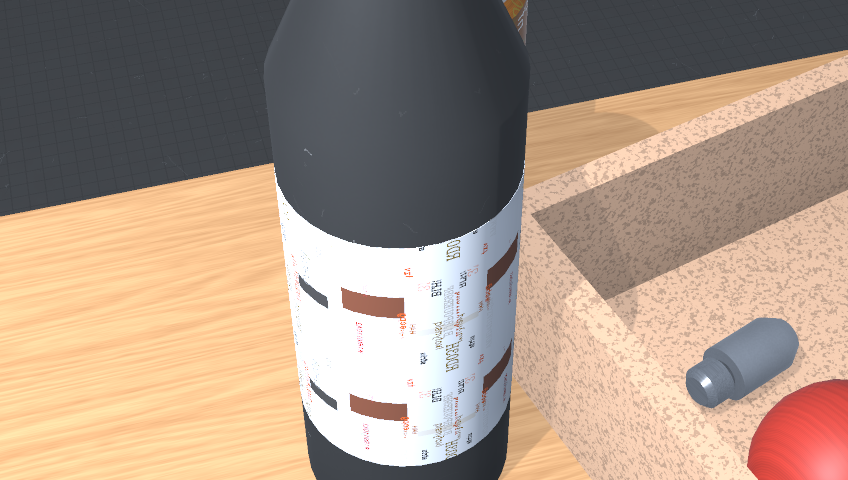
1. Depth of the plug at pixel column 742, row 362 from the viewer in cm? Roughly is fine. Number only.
54
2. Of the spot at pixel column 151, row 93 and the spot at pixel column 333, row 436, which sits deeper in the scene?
spot at pixel column 151, row 93
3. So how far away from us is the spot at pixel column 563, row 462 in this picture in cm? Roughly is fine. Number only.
54
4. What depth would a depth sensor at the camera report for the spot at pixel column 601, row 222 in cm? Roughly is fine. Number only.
55
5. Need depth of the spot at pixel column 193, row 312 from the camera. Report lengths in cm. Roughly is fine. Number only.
59
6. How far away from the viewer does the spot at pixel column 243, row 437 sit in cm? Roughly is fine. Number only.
54
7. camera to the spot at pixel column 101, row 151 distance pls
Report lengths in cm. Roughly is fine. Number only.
200
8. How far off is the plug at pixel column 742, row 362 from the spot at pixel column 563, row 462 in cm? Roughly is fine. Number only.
8
